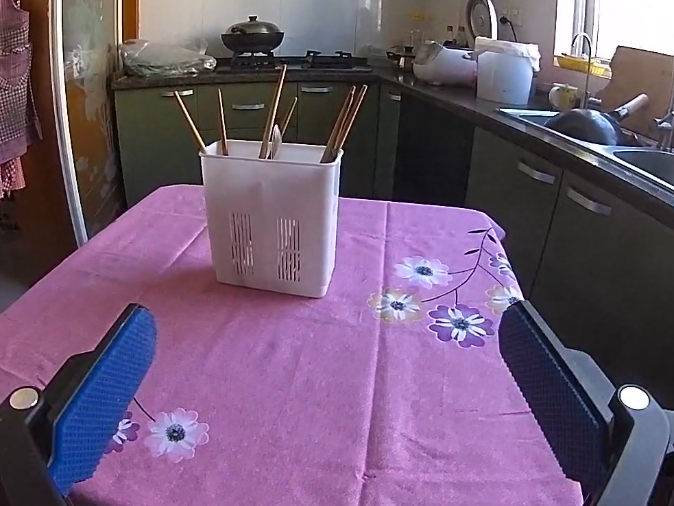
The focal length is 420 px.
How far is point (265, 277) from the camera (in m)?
0.46
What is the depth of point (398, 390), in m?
0.33
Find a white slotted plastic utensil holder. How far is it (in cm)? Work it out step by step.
Location: (270, 209)
Opposite edges: (206, 213), (336, 222)
Size in the image = √((336 − 206)² + (222 − 213)²) = 130 px
Real size ≈ 13.9 cm
Depth = focal length × real size / size in the image = 420 × 13.9 / 130 = 44.9 cm
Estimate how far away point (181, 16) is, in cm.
216.7
